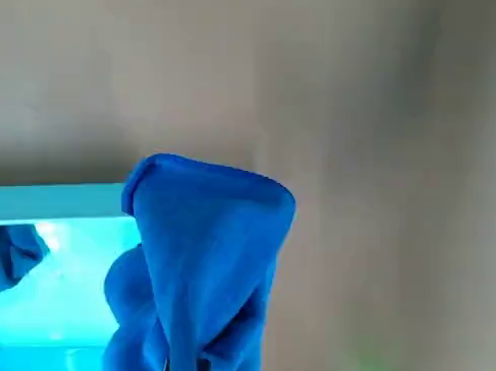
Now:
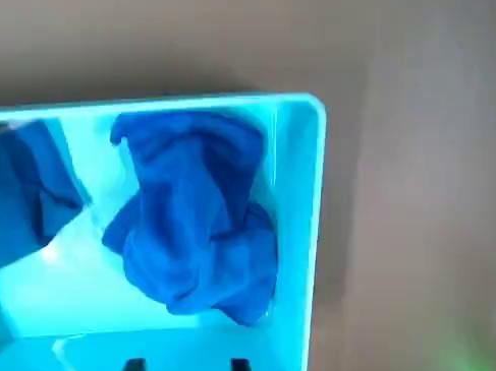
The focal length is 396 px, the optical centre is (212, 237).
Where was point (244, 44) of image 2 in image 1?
[159, 146]
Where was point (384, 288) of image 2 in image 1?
[285, 321]
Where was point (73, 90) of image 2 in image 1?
[34, 175]
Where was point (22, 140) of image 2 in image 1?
out of view
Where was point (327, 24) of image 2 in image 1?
[221, 134]
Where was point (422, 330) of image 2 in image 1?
[320, 354]
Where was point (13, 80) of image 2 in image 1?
out of view
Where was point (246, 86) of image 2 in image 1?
hidden
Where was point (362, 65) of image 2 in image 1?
[251, 162]
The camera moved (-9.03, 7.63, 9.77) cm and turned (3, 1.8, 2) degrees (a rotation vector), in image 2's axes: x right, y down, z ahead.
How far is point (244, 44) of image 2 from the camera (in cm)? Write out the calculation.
Same point in image 1: (159, 146)
Lens distortion: small
With the camera's turn undone = (159, 146) rotated by (-3, -1.8, -2) degrees = (144, 169)
Parallax in y = 169 - 44 = 125 px
Pixels from centre = 169 - 237 = -68 px
Depth = (focal length × move down - pixels from centre × move ahead) / parallax = (396 × 7.63 - (-68) × 9.77) / 125 = (3021.48 - (-664.36)) / 125 = 3685.84 / 125 = 29.5 cm
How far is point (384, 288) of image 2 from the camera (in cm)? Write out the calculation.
Same point in image 1: (285, 321)
Lens distortion: small
With the camera's turn undone = (285, 321) rotated by (-3, -1.8, -2) degrees = (276, 340)
Parallax in x = 276 - 384 = -108 px
Pixels from centre = 276 - 212 = 64 px
Depth = (focal length × move right - pixels from centre × move ahead) / parallax = (396 × (-9.03) - 64 × 9.77) / (-108) = (-3575.88 - 625.28) / (-108) = -4201.16 / (-108) = 38.9 cm
